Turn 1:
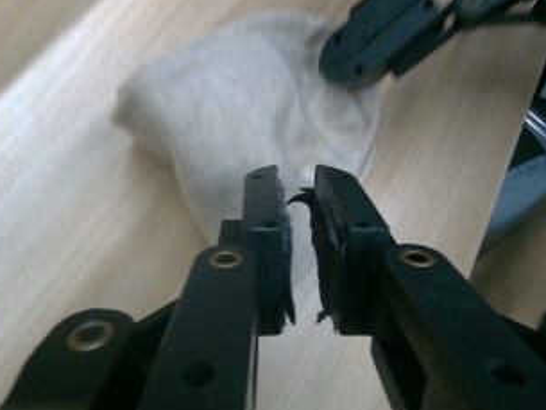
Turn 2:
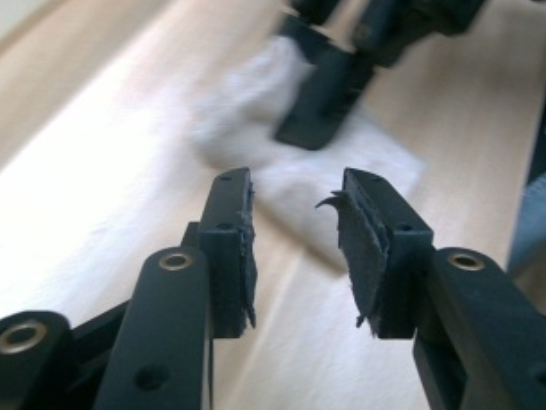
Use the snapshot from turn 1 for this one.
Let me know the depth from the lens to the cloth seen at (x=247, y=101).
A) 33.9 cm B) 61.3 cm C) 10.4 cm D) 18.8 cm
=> C
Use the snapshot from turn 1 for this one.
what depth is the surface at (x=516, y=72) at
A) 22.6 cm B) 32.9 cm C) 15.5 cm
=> A
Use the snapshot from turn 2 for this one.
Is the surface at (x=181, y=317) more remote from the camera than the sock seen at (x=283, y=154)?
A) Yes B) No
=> B
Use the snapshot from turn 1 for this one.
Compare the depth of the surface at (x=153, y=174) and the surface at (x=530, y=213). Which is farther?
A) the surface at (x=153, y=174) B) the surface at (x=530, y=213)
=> B
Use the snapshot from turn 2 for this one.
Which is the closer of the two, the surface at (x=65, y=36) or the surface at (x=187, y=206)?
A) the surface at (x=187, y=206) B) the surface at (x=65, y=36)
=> A
